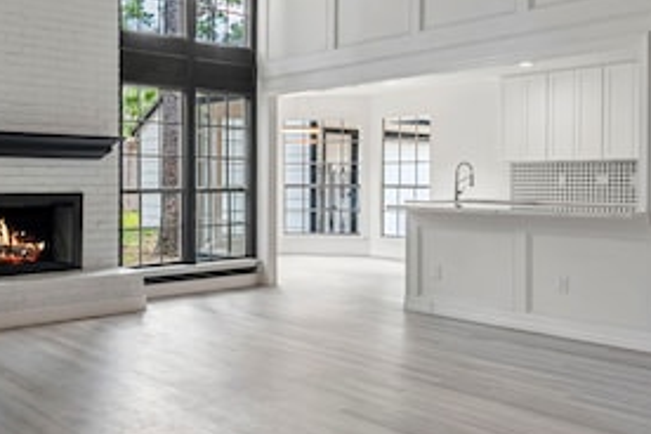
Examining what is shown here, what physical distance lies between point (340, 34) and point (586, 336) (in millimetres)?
3740

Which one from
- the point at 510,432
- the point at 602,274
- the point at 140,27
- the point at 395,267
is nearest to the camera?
the point at 510,432

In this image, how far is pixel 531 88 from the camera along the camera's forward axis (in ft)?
27.9

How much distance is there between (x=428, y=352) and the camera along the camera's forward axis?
553cm

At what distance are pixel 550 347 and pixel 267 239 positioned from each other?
3.78 m

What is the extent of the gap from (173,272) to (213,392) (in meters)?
3.69

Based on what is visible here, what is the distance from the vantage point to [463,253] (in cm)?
707

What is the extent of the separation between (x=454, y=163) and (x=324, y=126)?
8.14ft

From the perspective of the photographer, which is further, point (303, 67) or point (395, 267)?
point (395, 267)

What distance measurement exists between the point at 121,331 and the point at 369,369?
213 centimetres

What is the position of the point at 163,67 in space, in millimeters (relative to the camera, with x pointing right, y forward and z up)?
(-1738, 7715, 1600)

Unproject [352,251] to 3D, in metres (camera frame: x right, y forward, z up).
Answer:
(0.37, 12.39, -0.56)

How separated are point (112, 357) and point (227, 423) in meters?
1.61

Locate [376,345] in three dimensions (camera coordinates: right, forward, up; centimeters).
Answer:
(34, 570, -96)

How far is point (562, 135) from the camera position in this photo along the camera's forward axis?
8145mm

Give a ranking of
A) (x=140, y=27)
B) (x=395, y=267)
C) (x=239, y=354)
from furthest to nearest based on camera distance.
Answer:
(x=395, y=267) → (x=140, y=27) → (x=239, y=354)

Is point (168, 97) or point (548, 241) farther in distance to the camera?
point (168, 97)

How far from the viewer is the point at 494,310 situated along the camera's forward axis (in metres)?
6.84

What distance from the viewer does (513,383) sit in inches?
189

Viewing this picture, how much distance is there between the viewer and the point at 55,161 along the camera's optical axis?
6.53m

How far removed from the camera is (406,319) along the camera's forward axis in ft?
22.6

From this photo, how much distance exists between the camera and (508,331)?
6.53 meters

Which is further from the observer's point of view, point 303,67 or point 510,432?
point 303,67
